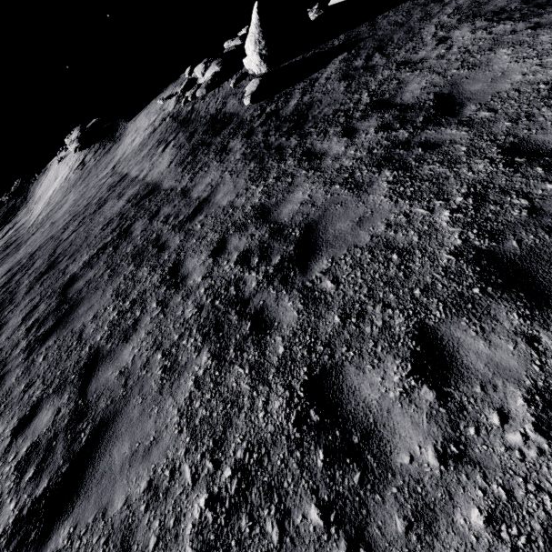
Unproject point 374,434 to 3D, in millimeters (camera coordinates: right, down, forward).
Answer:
(799, 1288, 2374)

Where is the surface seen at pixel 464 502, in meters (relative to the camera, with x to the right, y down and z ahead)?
(1.22, 1.47, 1.89)

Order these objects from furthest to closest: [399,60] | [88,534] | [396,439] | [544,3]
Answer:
1. [399,60]
2. [544,3]
3. [88,534]
4. [396,439]

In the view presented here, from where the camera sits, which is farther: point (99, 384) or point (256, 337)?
point (99, 384)

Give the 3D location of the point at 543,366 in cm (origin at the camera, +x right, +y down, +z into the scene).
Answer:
(201, 68, 220)

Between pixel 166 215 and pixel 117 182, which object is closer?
pixel 166 215

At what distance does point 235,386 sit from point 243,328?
802 millimetres

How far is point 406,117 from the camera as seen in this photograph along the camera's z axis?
236 inches

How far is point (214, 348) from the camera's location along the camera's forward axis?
151 inches

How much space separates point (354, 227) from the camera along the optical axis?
4.31 meters

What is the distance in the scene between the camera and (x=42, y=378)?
517 centimetres

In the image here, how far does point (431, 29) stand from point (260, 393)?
37.2ft

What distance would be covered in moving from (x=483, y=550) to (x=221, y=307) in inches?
139

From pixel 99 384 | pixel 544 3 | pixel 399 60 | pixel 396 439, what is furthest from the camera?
pixel 399 60

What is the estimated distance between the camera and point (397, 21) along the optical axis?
10345 mm

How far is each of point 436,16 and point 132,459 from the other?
13616 millimetres

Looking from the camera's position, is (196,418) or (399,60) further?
(399,60)

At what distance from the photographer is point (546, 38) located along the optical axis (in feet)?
18.2

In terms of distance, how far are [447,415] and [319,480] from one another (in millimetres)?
1126

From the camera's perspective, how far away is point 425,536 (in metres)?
1.86

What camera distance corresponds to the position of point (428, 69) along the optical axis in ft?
23.1

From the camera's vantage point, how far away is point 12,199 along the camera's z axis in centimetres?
2958

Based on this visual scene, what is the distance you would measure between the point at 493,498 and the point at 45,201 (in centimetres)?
2703
